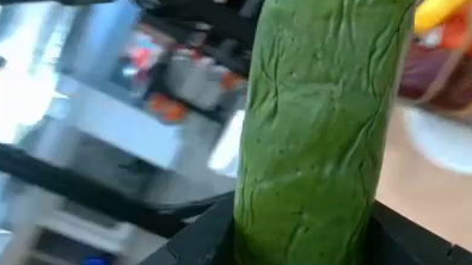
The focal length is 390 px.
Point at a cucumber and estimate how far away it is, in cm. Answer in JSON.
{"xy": [338, 10], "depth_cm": 8.0}
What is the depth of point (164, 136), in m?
5.192
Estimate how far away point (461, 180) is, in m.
0.442
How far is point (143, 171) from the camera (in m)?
5.443
